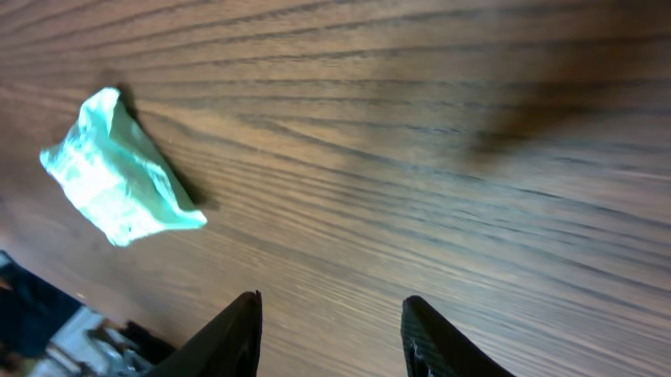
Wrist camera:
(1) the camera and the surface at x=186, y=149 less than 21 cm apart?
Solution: Yep.
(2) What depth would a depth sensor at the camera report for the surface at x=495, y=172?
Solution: About 10.0 cm.
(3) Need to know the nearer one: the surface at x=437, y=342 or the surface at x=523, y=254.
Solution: The surface at x=437, y=342.
